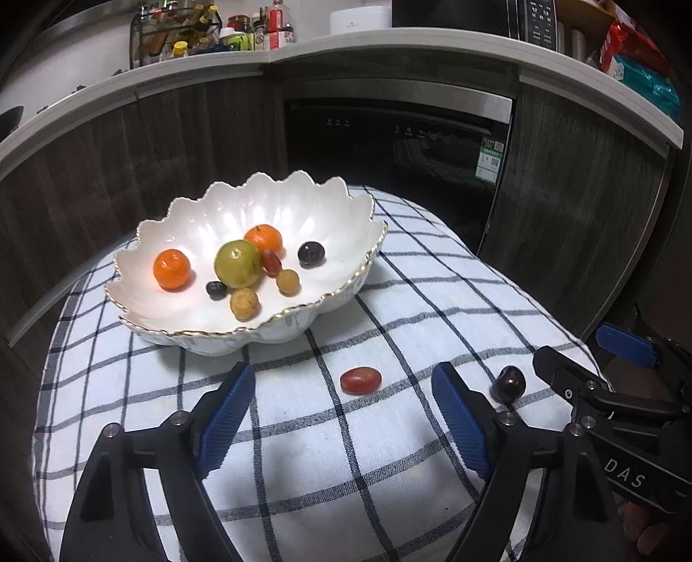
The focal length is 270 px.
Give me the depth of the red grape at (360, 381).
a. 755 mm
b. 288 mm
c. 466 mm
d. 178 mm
d. 178 mm
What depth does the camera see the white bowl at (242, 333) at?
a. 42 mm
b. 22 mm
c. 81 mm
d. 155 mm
d. 155 mm
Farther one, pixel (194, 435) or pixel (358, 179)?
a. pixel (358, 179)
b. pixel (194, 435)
a. pixel (358, 179)
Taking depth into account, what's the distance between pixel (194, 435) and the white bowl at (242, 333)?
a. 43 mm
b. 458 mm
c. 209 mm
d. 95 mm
d. 95 mm
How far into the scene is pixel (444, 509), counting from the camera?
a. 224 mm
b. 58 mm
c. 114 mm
c. 114 mm
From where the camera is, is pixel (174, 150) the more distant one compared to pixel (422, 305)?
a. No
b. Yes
b. Yes
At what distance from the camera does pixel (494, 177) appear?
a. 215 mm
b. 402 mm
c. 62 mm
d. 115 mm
b. 402 mm
